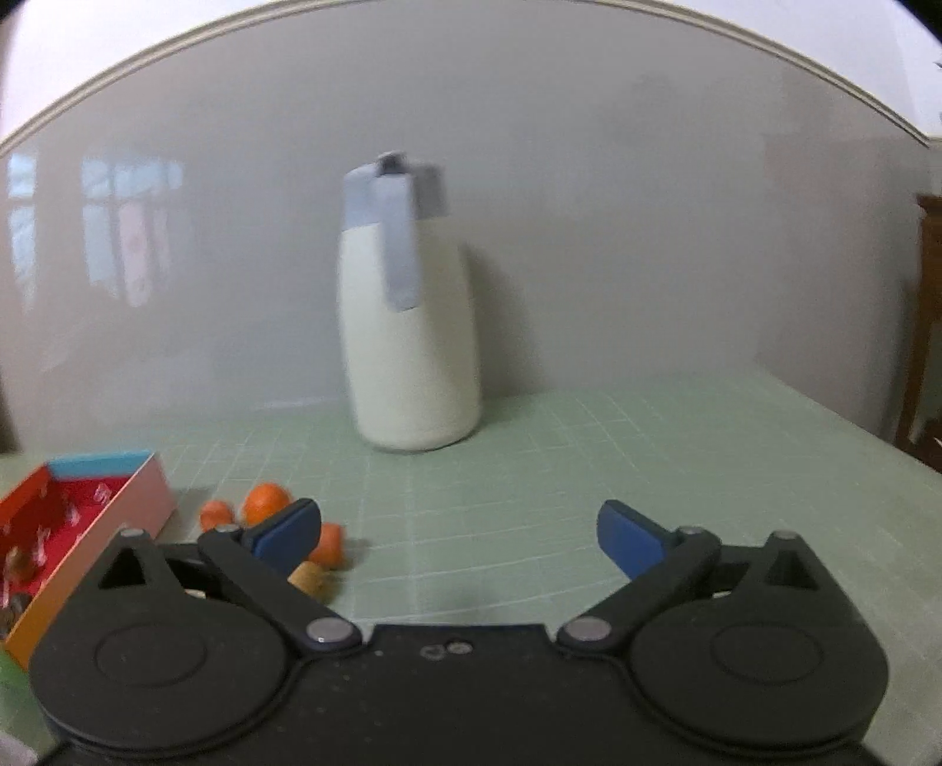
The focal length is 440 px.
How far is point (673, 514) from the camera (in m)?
0.279
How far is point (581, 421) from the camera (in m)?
0.437
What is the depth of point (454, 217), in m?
0.460
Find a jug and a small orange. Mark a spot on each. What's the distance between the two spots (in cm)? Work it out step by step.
Jug: pixel (404, 291), depth ≈ 30.9 cm
Small orange: pixel (266, 498), depth ≈ 28.6 cm
Offset across the image ≈ 17.8 cm
Depth offset = 30.9 - 28.6 = 2.3 cm
Total distance = √(offset across the image² + depth offset²) = √(17.8² + 2.3²) = 17.9 cm
